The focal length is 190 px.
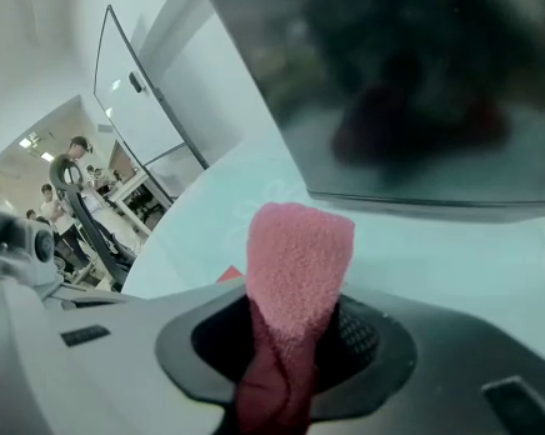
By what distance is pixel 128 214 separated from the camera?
175.2 cm

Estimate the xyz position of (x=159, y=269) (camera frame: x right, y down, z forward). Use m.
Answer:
(-0.186, 0.090, 0.291)

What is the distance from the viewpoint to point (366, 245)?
0.150 meters

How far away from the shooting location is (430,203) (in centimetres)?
10.9

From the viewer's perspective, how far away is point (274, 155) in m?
0.392

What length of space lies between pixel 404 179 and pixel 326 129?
0.065m

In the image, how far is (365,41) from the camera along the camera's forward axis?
62 mm

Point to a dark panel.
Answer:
(450, 18)

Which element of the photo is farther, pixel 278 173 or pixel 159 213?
pixel 159 213

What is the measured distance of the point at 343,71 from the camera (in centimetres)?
8.1

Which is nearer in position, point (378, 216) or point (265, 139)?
point (378, 216)

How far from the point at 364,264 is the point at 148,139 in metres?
1.450

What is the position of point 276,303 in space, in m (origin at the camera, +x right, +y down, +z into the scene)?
(0.001, 0.034, 0.074)

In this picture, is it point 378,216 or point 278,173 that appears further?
point 278,173

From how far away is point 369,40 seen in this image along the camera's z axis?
2.39 inches

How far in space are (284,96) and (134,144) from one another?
1.779 m

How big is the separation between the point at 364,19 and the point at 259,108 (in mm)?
892

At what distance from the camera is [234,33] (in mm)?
95
